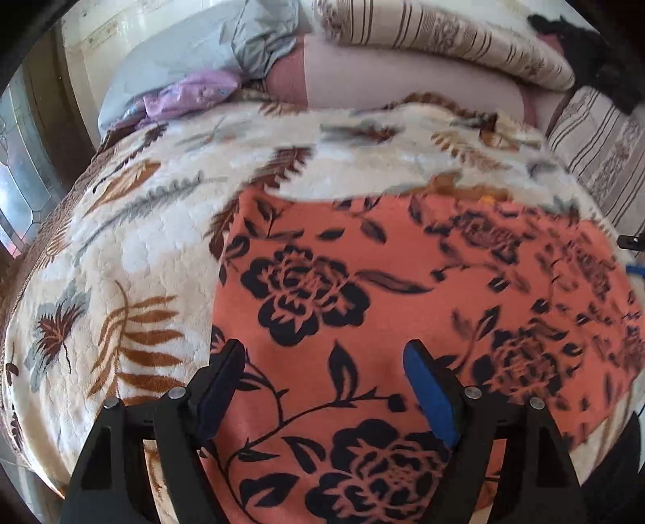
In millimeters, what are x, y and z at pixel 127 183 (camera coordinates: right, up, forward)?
(-332, 159, 302)

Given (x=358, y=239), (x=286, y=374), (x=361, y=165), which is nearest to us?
(x=286, y=374)

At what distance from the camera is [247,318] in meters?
0.14

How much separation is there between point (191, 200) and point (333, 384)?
25.3 cm

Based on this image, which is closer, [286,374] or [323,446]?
[323,446]

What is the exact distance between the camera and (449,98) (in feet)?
1.39

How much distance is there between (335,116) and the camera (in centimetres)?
41.4

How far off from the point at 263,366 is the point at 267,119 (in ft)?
1.51

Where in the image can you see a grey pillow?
[193, 53]

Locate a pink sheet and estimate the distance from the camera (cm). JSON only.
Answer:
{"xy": [403, 84], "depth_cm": 42.5}

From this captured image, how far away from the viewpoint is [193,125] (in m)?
0.40

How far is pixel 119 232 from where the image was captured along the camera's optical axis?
22.7 cm

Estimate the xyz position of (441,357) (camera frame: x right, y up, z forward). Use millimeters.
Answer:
(68, -46, 126)

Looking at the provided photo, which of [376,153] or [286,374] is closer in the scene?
[286,374]

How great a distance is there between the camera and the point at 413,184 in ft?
0.87

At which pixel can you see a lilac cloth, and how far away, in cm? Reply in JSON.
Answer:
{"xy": [189, 94], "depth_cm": 35.8}

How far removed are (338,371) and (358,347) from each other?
17 mm

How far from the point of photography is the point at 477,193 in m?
0.23

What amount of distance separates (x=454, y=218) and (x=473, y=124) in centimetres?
42.9

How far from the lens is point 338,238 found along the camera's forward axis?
0.615 feet

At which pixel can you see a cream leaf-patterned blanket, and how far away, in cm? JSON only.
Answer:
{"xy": [153, 225], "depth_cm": 23.1}
